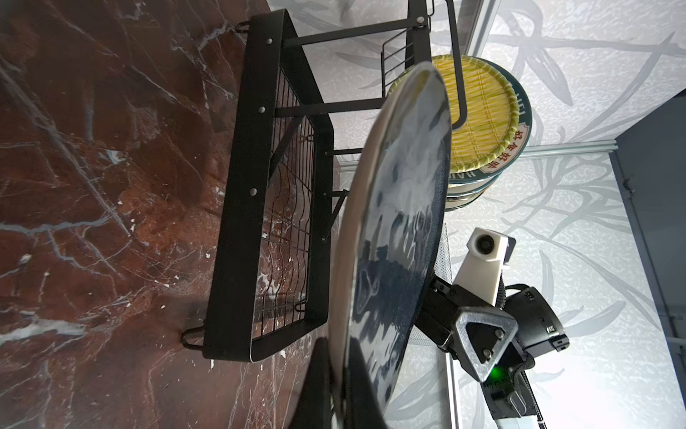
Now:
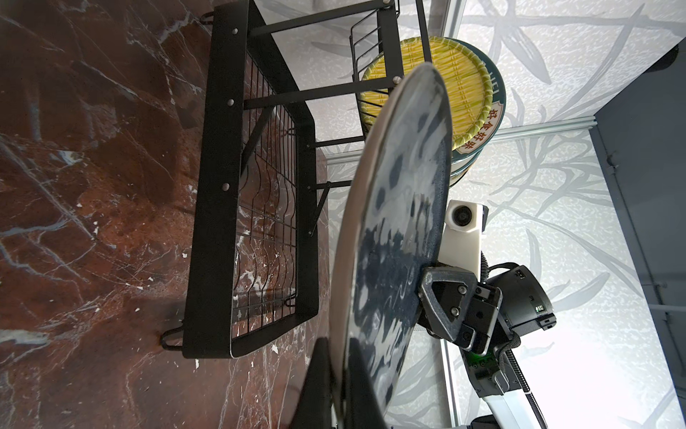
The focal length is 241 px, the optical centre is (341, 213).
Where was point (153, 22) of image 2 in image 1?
[194, 30]
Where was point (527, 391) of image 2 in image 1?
[540, 420]
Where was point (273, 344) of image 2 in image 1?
[283, 349]
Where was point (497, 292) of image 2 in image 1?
moved
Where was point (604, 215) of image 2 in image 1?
[622, 241]
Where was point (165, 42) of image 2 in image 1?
[204, 48]
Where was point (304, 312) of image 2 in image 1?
[312, 318]
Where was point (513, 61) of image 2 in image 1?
[536, 81]
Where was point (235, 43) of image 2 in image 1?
[269, 52]
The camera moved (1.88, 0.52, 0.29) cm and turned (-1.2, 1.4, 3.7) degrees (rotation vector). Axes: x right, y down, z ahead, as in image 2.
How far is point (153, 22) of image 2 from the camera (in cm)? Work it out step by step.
In image 1: (194, 30)
Lens distortion: small, but non-square pixels can throw off triangulation
Depth ≈ 25.0 cm
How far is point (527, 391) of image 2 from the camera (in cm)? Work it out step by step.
In image 1: (540, 420)
Lens distortion: small, but non-square pixels can throw off triangulation
Depth ≈ 32.9 cm
